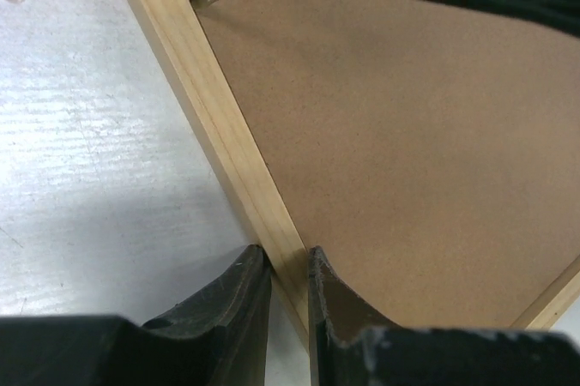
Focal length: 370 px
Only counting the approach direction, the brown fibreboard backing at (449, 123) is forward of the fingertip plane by 7.8 cm.
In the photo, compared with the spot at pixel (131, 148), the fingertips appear lower.
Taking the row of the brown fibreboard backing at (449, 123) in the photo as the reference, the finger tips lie below it.
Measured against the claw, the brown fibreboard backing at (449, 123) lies right.
